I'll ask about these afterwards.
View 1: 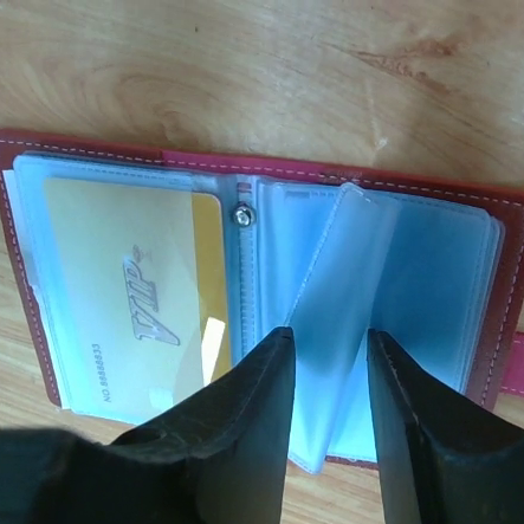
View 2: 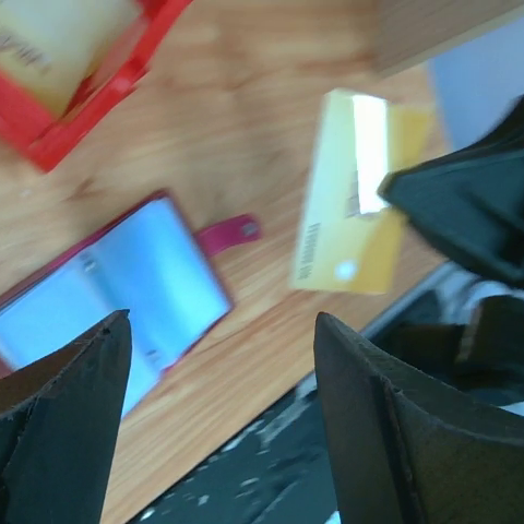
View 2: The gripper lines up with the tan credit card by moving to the right.
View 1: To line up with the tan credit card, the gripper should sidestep left.
